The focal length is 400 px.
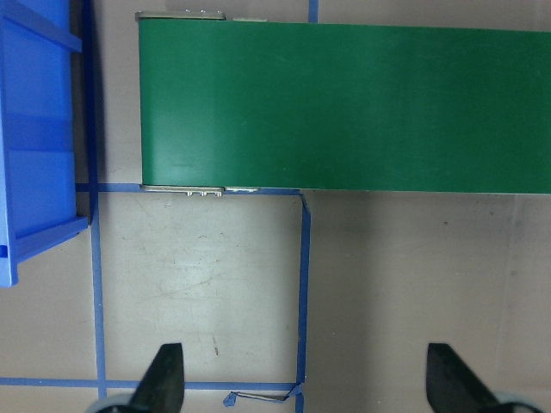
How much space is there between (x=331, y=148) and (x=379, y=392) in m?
0.314

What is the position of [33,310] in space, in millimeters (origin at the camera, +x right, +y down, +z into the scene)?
(-288, 120, 469)

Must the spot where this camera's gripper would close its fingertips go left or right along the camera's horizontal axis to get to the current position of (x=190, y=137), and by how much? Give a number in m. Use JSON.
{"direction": "left", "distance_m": 0.094}

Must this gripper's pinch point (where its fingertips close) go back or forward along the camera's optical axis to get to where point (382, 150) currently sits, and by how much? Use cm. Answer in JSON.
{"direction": "forward", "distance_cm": 21.7}

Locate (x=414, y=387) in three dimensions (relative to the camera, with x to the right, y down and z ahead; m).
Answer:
(0.168, 0.220, 0.489)

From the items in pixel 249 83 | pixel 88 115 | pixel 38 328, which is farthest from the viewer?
pixel 38 328

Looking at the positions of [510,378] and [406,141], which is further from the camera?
[510,378]

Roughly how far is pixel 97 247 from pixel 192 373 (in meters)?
0.188

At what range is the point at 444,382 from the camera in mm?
130

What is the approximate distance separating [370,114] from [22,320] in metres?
0.458

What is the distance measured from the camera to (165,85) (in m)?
0.366

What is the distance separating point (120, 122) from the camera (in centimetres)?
43.9

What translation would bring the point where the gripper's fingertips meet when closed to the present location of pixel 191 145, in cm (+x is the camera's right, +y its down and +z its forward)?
(-9.3, -11.6, 21.4)

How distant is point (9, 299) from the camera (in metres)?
0.467

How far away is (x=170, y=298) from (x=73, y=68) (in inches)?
10.91

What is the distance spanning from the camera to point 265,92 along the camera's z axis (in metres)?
0.369

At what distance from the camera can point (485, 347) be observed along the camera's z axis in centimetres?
48.3

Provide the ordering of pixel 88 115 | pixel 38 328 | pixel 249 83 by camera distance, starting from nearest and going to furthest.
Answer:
pixel 249 83
pixel 88 115
pixel 38 328

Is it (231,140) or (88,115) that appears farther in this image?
(88,115)

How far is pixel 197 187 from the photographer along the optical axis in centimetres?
37.9

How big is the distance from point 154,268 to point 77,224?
0.317 ft

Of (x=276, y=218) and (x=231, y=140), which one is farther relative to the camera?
(x=276, y=218)

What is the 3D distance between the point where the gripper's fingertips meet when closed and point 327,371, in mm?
357

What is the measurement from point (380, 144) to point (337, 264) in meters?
0.156

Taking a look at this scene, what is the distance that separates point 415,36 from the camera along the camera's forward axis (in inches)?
14.27

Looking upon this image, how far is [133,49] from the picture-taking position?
1.402ft

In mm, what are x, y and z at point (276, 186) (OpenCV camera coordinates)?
(-1, -21, 379)
